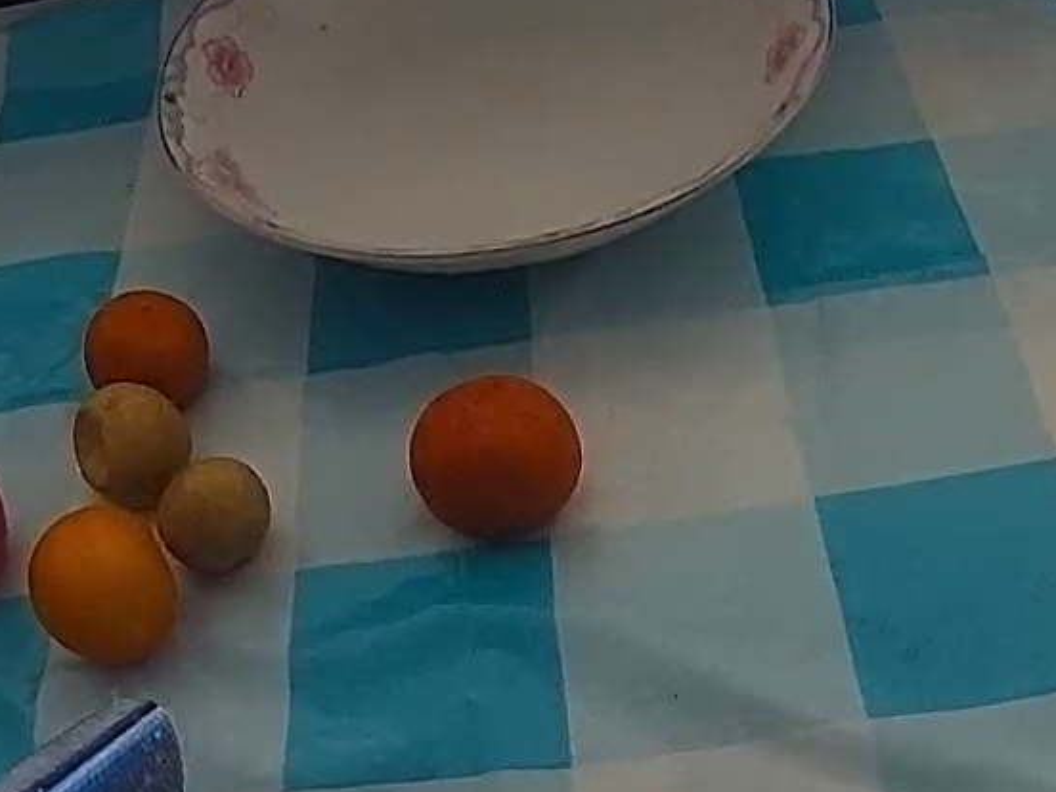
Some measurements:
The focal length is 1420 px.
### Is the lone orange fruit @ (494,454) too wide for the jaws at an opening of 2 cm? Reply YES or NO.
YES.

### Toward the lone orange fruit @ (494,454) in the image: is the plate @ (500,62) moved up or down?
Down.

